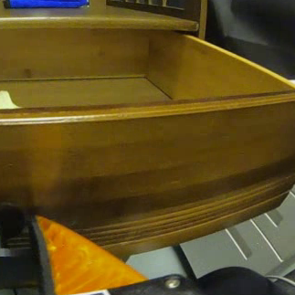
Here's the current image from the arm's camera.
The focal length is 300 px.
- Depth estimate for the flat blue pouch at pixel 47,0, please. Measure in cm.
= 42.2
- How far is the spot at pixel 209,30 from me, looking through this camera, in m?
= 1.127
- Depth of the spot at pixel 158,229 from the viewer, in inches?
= 7.8
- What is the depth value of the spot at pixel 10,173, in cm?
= 12.4
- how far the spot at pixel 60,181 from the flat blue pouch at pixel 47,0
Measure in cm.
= 42.5
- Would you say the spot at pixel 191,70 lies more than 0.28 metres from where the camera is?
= Yes.
